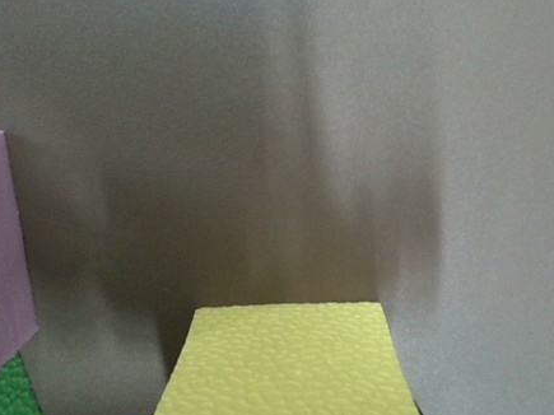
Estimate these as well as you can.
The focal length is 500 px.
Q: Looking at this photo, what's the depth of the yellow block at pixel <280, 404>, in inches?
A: 4.4 in
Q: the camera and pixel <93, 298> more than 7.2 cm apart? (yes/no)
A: Yes
